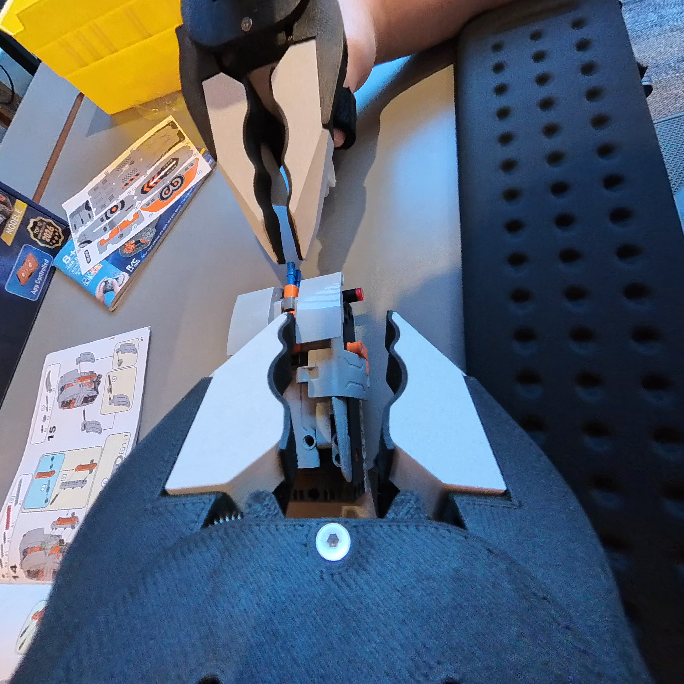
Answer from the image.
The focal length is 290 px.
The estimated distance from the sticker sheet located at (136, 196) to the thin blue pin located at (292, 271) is 26 cm.
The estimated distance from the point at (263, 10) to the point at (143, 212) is 23 cm.
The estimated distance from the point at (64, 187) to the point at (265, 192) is 38 cm.
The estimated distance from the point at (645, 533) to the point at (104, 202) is 50 cm.
